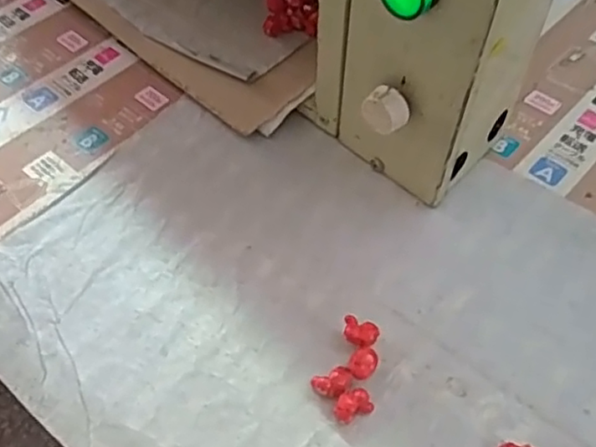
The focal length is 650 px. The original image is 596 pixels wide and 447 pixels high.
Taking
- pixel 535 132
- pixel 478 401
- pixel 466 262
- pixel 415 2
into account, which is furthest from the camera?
pixel 535 132

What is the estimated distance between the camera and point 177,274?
38.5 cm

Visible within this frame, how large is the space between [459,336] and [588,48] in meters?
0.28

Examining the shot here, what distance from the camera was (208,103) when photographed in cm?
45.9

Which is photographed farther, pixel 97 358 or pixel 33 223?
pixel 33 223

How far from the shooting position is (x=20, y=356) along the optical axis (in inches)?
14.05

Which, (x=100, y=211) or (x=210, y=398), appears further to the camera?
(x=100, y=211)

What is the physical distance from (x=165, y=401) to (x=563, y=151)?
1.015ft

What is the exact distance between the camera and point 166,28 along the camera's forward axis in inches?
19.33

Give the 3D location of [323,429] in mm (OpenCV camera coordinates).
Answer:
(13, 107, 334)

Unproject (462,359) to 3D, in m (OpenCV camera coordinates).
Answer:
(0.091, 0.075, 0.358)

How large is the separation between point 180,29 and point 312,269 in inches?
8.77

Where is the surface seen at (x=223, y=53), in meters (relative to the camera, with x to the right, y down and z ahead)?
(-0.055, -0.125, 0.478)

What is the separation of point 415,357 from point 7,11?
422 millimetres

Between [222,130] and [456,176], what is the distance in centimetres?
16.0

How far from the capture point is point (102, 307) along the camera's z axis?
1.218 feet

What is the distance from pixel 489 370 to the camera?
354 mm

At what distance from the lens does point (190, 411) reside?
33.7 cm

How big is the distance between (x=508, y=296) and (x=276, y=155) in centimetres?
17.4

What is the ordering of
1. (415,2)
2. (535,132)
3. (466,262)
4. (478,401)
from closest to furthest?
1. (415,2)
2. (478,401)
3. (466,262)
4. (535,132)

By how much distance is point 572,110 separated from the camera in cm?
46.9

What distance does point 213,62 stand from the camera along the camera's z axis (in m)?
0.47

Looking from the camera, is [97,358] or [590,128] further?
[590,128]
